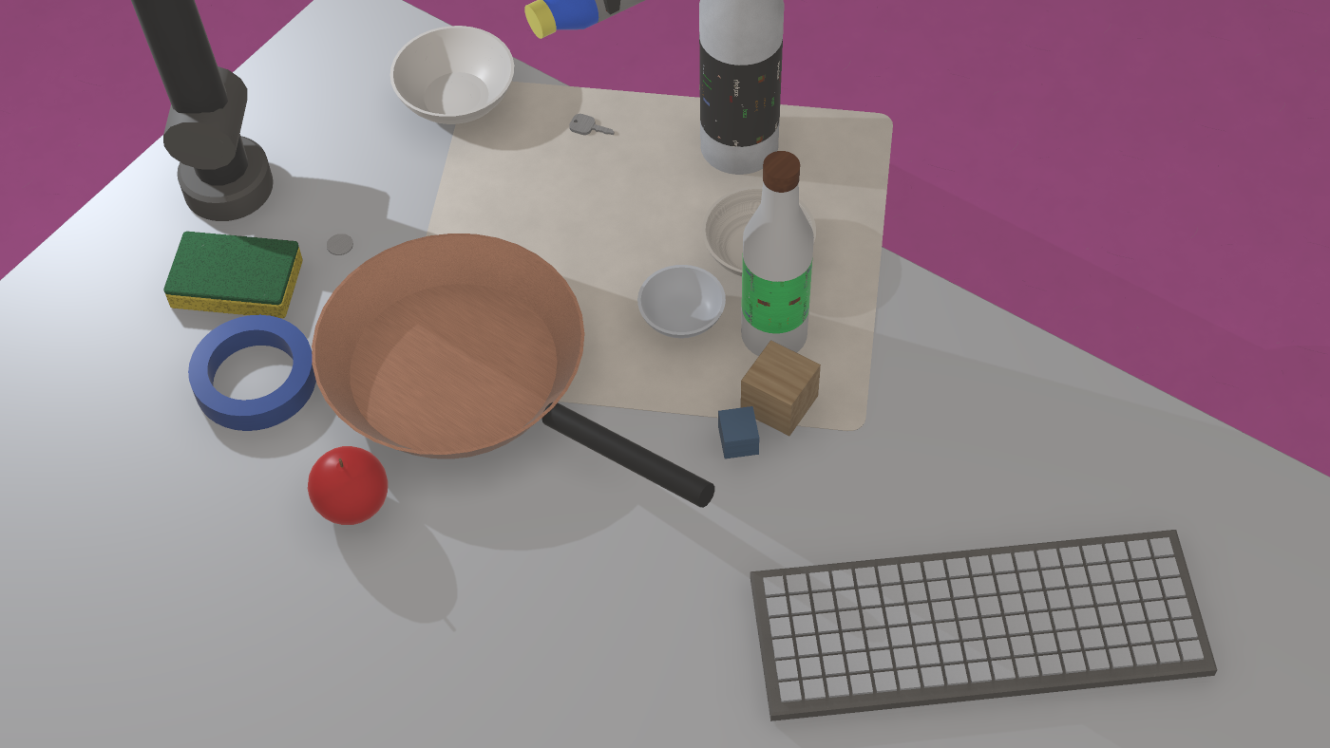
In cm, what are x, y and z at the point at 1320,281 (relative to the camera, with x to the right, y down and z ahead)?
(91.4, -12.9, 267.4)

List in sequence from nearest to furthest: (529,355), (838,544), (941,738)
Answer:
1. (941,738)
2. (838,544)
3. (529,355)

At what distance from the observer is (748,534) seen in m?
1.621

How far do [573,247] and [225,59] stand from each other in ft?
4.444

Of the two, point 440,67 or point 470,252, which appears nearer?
point 470,252

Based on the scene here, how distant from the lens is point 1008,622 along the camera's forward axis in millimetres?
1550

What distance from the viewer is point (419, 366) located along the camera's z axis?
1721mm

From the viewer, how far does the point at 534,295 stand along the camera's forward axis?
175.0 cm

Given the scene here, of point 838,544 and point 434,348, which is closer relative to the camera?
point 838,544

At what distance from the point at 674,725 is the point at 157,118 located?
171.0cm

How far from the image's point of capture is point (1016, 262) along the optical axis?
2704 millimetres

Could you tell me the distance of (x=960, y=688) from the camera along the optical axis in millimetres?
1521

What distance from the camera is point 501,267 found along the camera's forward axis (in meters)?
1.758

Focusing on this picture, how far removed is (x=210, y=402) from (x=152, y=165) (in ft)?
1.031

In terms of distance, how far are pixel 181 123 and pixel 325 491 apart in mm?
380

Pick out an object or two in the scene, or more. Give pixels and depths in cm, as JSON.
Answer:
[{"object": "sponge", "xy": [234, 274], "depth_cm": 175.6}]

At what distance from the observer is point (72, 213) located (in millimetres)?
2792

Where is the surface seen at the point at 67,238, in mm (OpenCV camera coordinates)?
(-566, -128, 1820)
